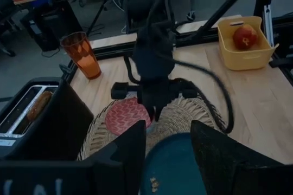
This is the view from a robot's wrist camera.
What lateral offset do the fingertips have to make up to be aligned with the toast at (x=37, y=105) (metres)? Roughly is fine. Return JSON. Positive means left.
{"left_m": 0.26}

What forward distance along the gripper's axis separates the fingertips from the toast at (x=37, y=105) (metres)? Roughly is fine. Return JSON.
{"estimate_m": 0.25}

